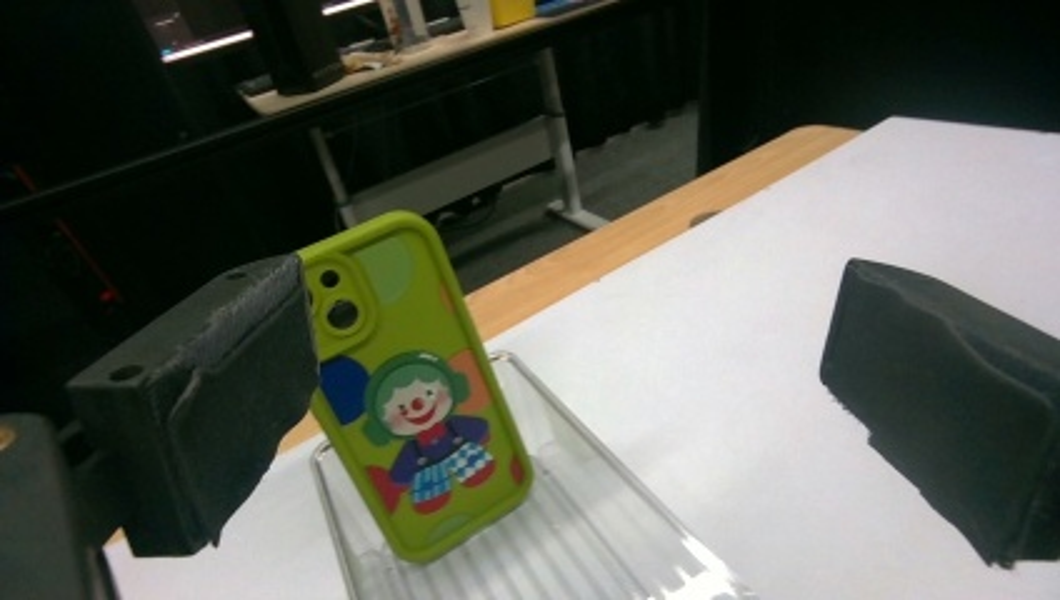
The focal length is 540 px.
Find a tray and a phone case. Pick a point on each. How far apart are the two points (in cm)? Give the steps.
Tray: pixel (591, 543), depth ~ 24.8 cm
Phone case: pixel (411, 408), depth ~ 23.4 cm
Gap in the image plane ~ 10.2 cm
Depth gap = 24.8 - 23.4 = 1.4 cm
Distance = sqrt(gap in the image plane**2 + depth gap**2) = sqrt(10.2**2 + 1.4**2) = 10.3 cm
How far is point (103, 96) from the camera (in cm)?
116.3
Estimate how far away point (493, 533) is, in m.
0.262
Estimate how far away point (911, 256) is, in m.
0.373
